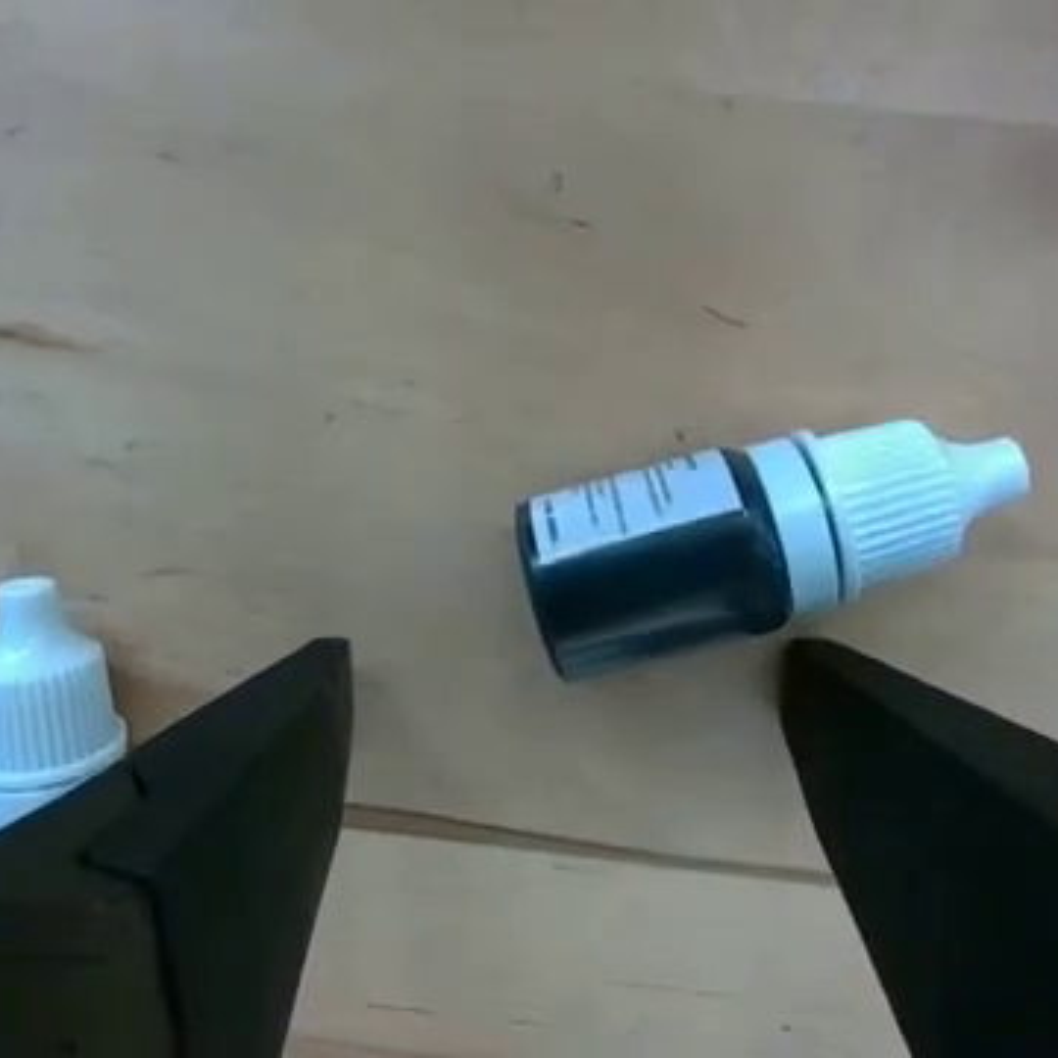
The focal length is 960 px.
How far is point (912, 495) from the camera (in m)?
0.087
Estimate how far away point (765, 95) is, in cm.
8.9
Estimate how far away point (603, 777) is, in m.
0.106
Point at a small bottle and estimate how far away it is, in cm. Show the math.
Pixel: (721, 542)
Edges: (531, 591), (1028, 469)
Span in the image = √((1028 - 531)² + (591 - 469)²) = 512 px
Real span ≈ 4.8 cm
Distance from the camera = focal length · real span / span in the image = 960 · 4.8 / 512 = 9.0 cm
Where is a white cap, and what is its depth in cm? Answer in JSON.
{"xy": [42, 724], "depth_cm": 9.9}
